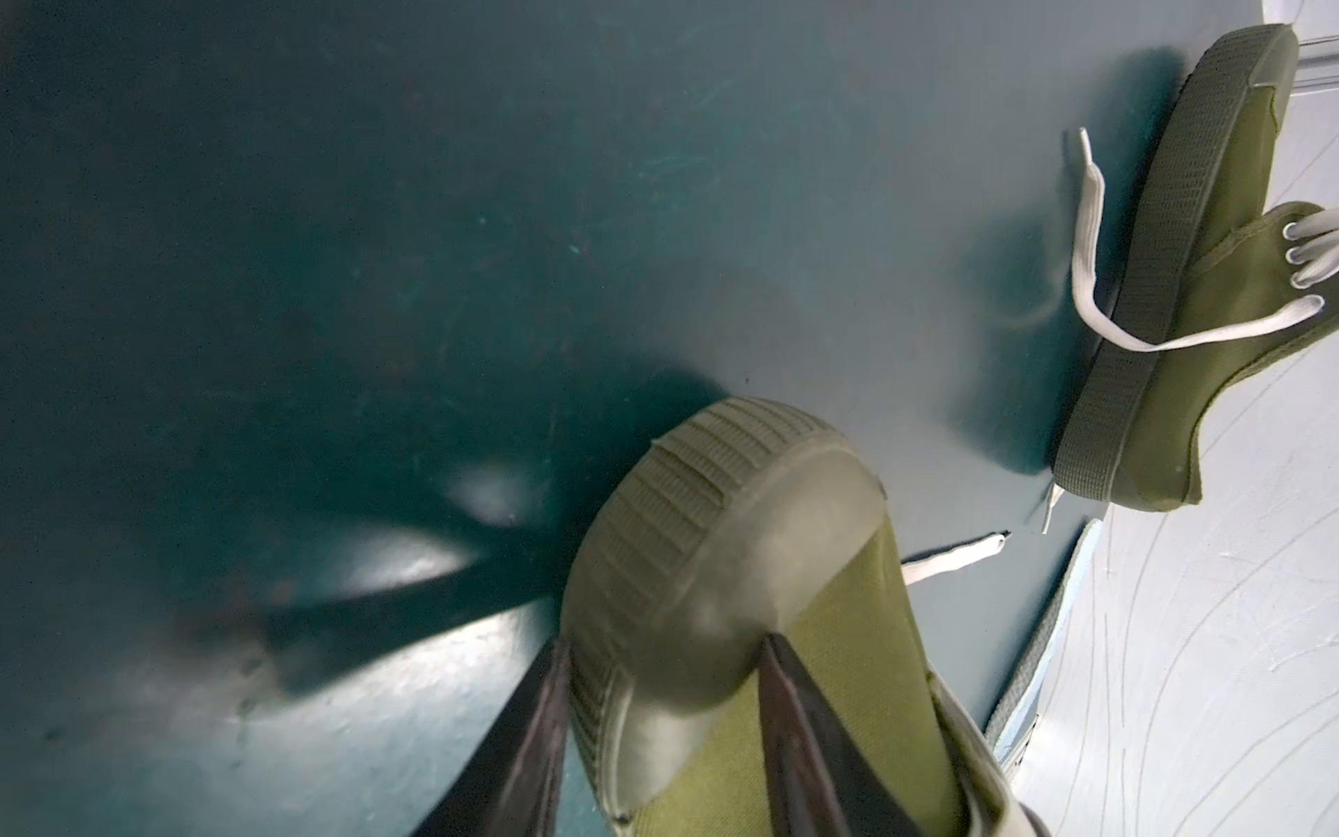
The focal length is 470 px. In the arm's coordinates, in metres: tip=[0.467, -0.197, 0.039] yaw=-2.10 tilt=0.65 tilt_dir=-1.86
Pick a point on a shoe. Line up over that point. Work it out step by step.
Shoe: at (1201, 216)
Going straight down, the gripper lands at: (663, 671)
Gap right in the image ≈ 0.336 m
Gap up in the image ≈ 0.087 m
Image right, in the arm's axes = (cos(yaw), sin(yaw)) = (cos(-2.10), sin(-2.10)) = (-0.505, -0.863)
Image up, in the arm's axes = (-sin(yaw), cos(yaw)) = (0.863, -0.505)
Move = gap right * image right + gap up * image up = 0.336 * (-0.505, -0.863) + 0.087 * (0.863, -0.505) = (-0.095, -0.334) m
New position = tip + move = (0.467, -0.197) + (-0.095, -0.334) = (0.372, -0.531) m
Distance to move = sqrt((-0.095)^2 + (-0.334)^2) = 0.347 m
Lined up before the move (within 0.02 m)? 0.347 >= 0.02, so no
